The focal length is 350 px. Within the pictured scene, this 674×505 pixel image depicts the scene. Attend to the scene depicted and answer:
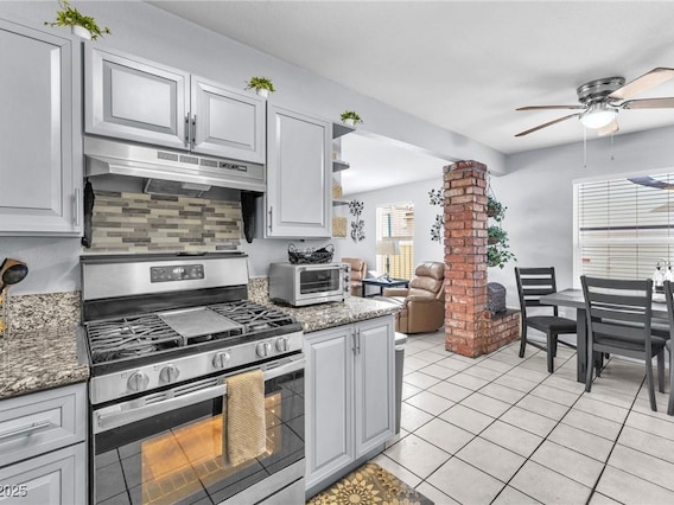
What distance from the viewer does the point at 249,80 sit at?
2200 millimetres

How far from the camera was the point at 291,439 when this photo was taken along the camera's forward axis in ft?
5.28

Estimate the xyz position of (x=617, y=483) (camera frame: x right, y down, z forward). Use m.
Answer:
(1.52, 1.25, 1.86)

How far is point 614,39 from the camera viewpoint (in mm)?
2080

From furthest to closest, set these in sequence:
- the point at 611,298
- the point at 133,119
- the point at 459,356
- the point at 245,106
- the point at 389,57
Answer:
the point at 459,356
the point at 611,298
the point at 389,57
the point at 245,106
the point at 133,119

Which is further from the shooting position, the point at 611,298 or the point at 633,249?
the point at 633,249

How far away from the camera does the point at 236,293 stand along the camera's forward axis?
2.07 m

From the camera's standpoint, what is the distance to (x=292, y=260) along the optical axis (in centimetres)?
225

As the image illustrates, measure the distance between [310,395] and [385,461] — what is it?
0.77m

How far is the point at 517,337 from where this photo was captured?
14.7ft

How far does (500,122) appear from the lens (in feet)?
11.5

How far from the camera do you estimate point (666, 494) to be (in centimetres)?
177

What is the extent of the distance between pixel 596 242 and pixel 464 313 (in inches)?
74.1

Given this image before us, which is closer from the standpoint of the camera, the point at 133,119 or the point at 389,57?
the point at 133,119

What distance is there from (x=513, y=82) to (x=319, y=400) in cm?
264

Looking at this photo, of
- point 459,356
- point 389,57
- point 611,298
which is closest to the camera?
point 389,57

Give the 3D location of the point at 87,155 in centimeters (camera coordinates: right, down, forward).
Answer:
(-104, -40, 146)

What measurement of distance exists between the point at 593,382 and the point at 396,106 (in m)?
3.09

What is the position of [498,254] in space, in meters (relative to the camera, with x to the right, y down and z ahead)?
(1.95, 0.02, 4.16)

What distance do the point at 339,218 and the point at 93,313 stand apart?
1.53m

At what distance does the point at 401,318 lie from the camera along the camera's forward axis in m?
4.80

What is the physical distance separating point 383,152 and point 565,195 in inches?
91.6

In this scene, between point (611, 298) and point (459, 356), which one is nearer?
point (611, 298)
